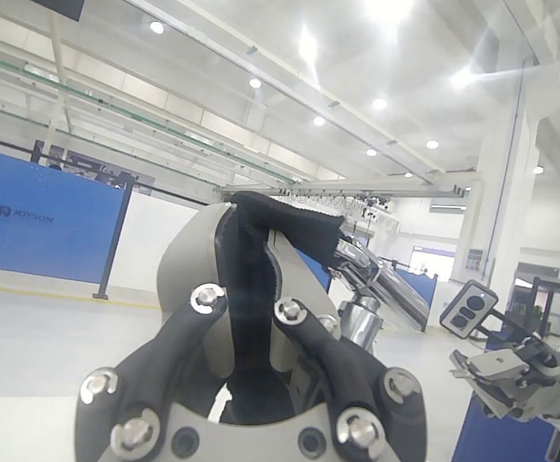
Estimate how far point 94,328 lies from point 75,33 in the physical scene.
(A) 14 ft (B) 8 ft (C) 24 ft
(A)
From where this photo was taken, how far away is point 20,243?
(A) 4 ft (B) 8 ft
(B)
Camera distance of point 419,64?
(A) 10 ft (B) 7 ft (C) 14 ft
(C)
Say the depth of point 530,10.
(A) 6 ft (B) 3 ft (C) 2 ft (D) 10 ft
(D)
